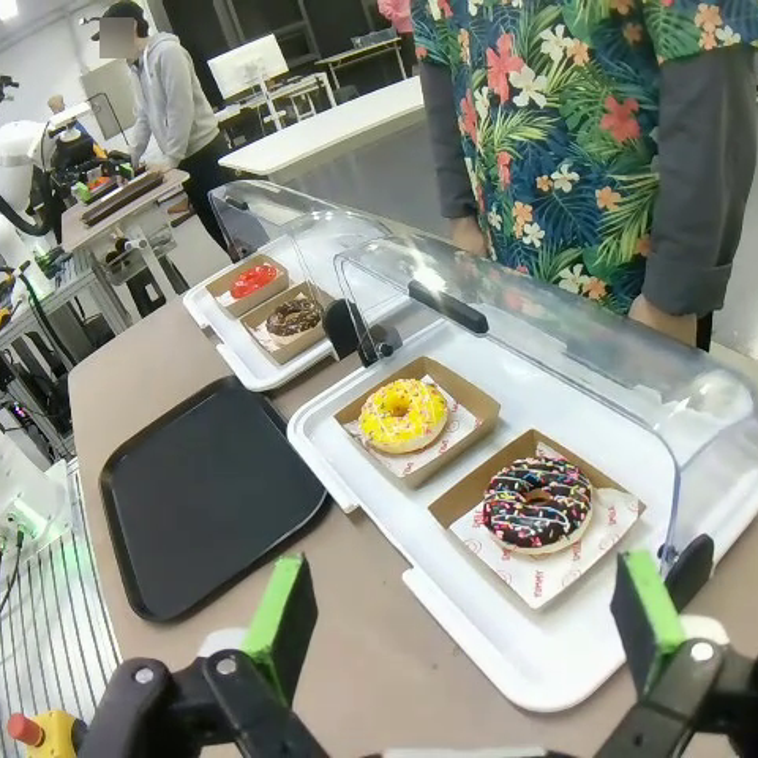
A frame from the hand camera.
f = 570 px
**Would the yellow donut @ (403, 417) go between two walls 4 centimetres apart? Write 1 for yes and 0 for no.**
0

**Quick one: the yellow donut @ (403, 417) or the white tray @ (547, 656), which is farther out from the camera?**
The yellow donut

